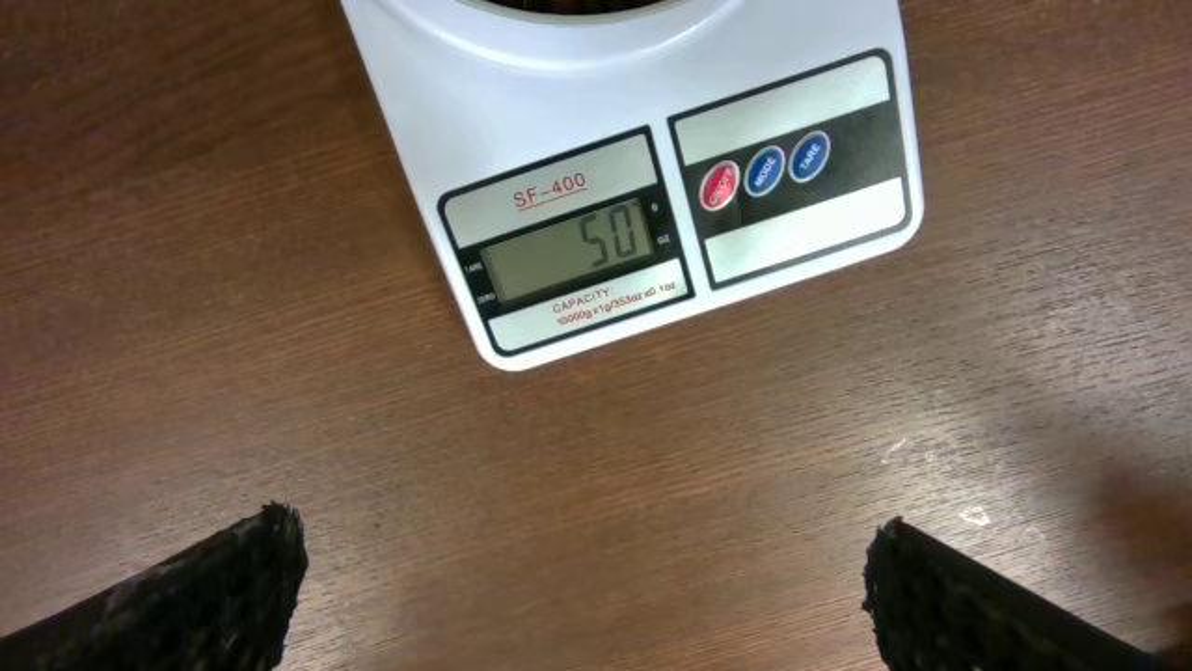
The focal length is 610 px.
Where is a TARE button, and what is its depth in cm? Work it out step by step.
Position in the image: (764, 174)
Edge pixels: (752, 196), (776, 147)
Size in the image = sqrt((776 - 752)**2 + (196 - 147)**2) = 55 px
Real size ~ 1.6 cm
Distance = focal length * real size / size in the image = 610 * 1.6 / 55 = 17.7 cm
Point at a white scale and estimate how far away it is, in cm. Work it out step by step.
Position in the image: (660, 150)
Edge pixels: (412, 185), (921, 185)
Size in the image = 921 - 412 = 509 px
Real size ~ 15.8 cm
Distance = focal length * real size / size in the image = 610 * 15.8 / 509 = 18.9 cm
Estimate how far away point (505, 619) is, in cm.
23.8
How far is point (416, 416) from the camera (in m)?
0.220
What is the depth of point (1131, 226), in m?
0.213
